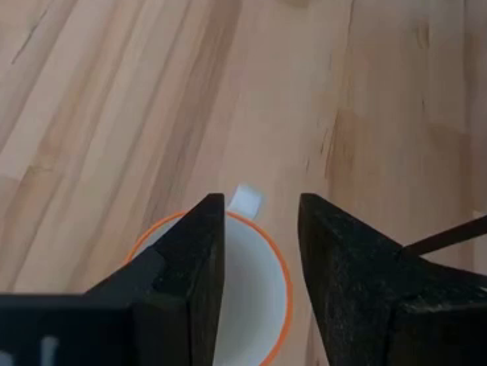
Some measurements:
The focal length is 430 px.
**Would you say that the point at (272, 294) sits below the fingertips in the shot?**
Yes.

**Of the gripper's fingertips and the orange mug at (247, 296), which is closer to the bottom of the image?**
The orange mug at (247, 296) is closer to the bottom edge than the gripper's fingertips.

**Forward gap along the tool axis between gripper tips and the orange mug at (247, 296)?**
Looks like 8.2 cm.

